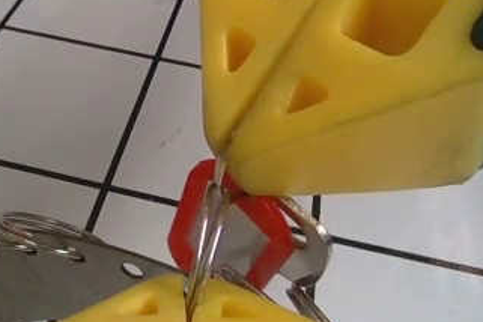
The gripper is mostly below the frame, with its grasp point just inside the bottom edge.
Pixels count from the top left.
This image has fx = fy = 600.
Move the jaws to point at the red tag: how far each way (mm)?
12 to the right, 2 up

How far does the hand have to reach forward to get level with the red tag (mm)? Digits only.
13

